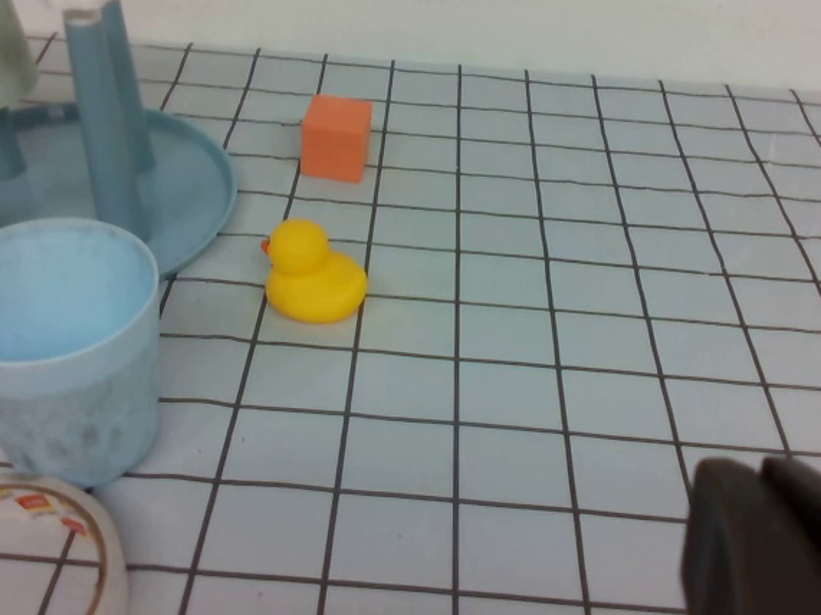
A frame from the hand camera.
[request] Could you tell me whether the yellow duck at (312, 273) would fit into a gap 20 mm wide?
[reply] No.
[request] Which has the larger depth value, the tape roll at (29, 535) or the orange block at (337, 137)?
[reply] orange block
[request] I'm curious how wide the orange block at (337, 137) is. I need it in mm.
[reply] 35
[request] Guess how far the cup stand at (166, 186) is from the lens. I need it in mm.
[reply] 450
